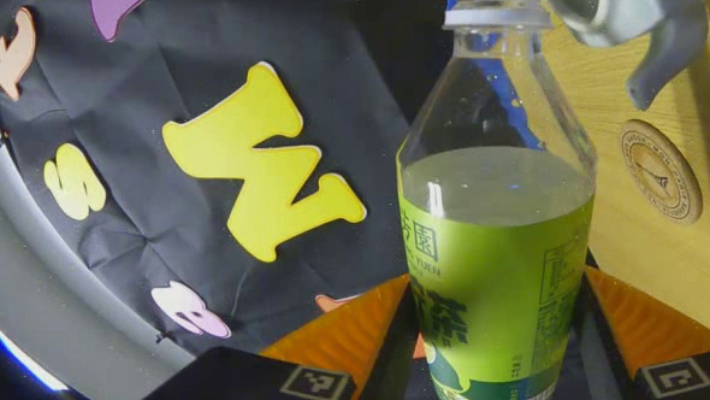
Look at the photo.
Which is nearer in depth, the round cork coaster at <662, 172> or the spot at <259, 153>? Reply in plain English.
The round cork coaster at <662, 172>, by the look of it.
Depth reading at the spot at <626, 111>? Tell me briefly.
Somewhere near 8.7 in.
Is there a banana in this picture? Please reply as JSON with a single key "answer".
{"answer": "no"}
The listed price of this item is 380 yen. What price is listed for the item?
The listed price is 380 yen.
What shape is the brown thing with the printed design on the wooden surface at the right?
Round, like a disc
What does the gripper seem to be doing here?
Gripping a plastic drink bottle
